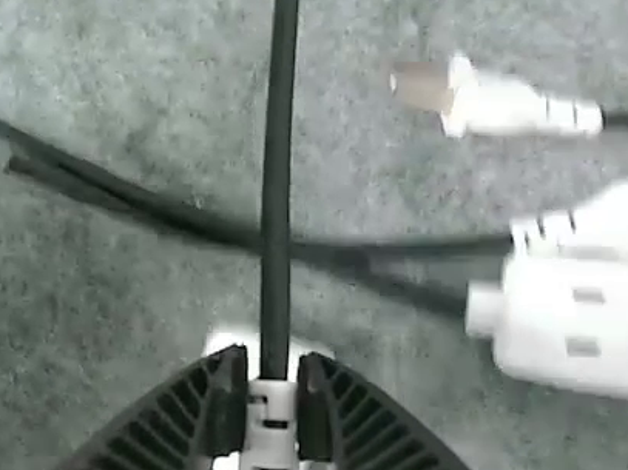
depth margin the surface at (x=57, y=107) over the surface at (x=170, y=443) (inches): 3.8
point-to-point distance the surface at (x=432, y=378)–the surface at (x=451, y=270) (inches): 1.1
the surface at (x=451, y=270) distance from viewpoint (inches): 7.1
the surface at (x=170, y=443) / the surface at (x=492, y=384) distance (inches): 3.9
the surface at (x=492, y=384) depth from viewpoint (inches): 6.9
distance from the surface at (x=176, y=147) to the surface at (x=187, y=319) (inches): 1.9
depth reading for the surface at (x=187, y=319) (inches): 7.4
